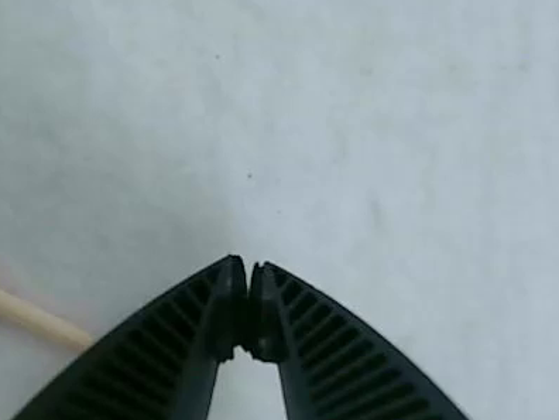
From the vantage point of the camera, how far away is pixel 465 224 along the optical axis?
0.488ft

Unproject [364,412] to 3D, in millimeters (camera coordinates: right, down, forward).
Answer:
(13, 30, 94)

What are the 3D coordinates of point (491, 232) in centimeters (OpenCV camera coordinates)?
(5.0, 0.5, 14.9)

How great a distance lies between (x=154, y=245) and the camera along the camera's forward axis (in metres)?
0.15

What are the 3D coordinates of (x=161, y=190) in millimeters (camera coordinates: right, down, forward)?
(-27, -5, 147)

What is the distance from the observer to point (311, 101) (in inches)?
5.83

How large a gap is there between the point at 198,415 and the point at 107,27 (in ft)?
0.29

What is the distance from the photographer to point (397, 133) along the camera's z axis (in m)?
0.15

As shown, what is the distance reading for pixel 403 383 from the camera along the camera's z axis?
99mm

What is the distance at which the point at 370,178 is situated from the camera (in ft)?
0.49

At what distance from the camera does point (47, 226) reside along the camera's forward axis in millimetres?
146

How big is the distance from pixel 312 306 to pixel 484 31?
0.08m

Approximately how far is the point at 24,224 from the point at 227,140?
1.94 inches

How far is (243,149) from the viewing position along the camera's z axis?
0.15 m

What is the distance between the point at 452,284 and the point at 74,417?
0.307ft

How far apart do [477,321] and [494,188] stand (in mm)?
32

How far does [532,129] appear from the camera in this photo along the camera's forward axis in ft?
0.49

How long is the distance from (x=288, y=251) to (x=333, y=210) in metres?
0.01
